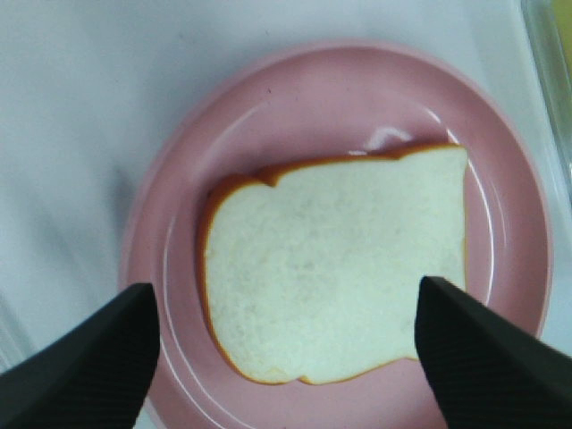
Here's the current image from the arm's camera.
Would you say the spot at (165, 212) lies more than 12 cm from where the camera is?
Yes
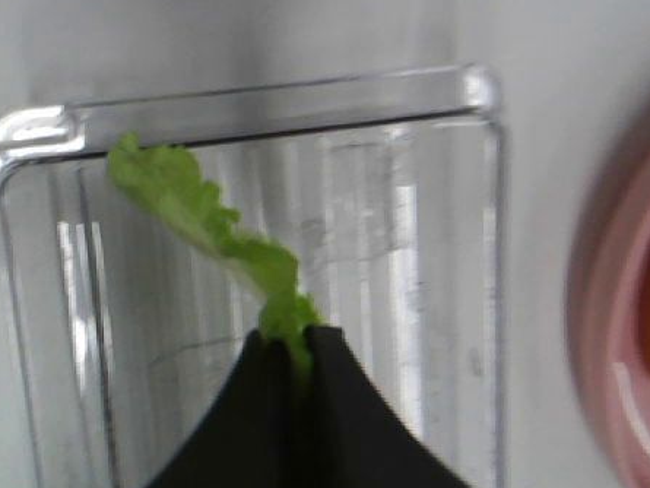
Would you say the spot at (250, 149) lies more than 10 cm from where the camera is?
Yes
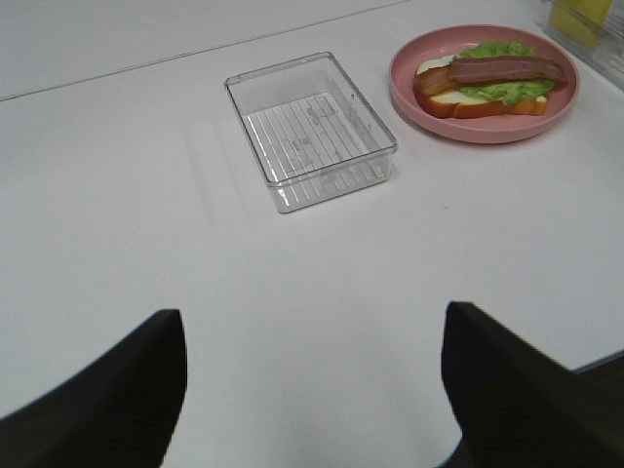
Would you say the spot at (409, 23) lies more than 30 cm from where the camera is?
Yes
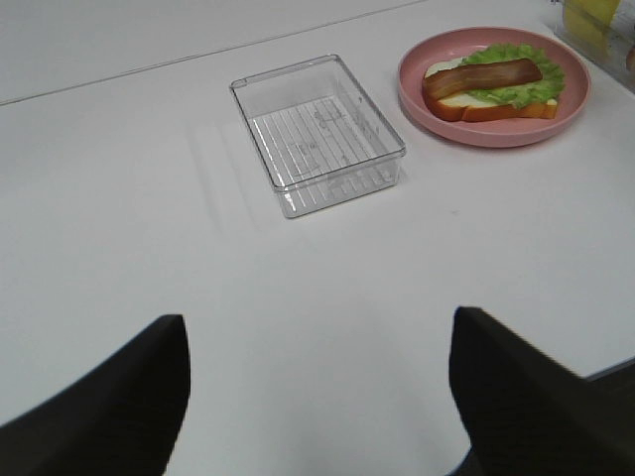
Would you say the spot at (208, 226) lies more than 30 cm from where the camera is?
Yes
